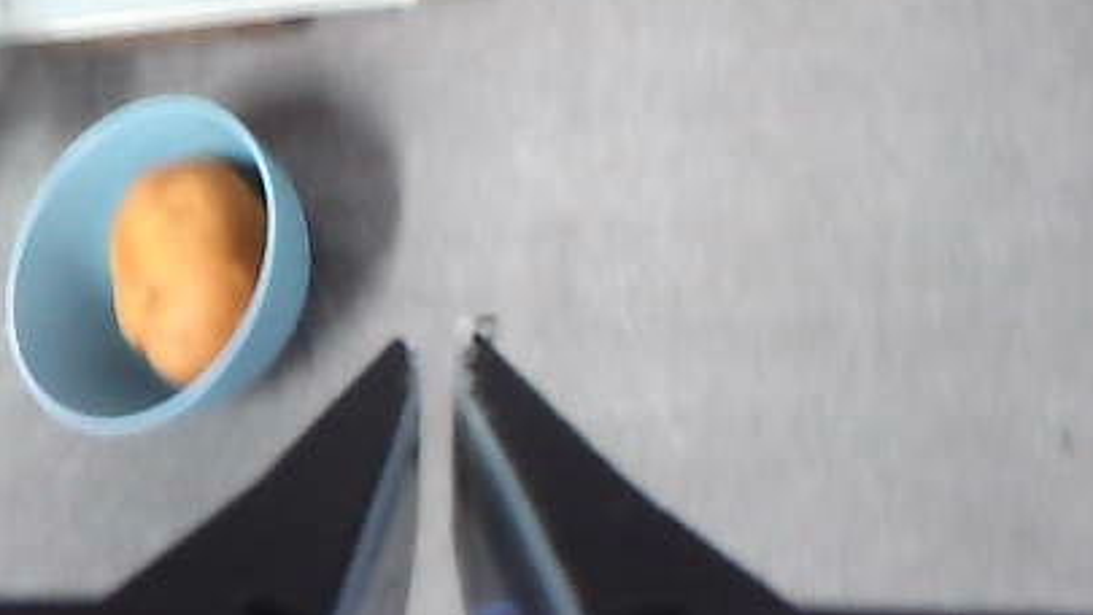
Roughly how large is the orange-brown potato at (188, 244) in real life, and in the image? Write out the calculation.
True size ≈ 7.9 cm
Edge pixels: (188, 163), (188, 381)
Size in the image = 381 - 163 = 218 px
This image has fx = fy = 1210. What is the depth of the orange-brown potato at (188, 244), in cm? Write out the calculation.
Distance from the camera = focal length * true size / size in the image = 1210 * 7.9 / 218 = 43.8 cm
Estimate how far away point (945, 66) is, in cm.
38.2
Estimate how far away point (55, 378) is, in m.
0.444
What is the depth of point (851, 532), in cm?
35.0
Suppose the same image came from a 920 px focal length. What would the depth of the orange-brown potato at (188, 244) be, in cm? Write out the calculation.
Distance from the camera = focal length * true size / size in the image = 920 * 7.9 / 218 = 33.3 cm
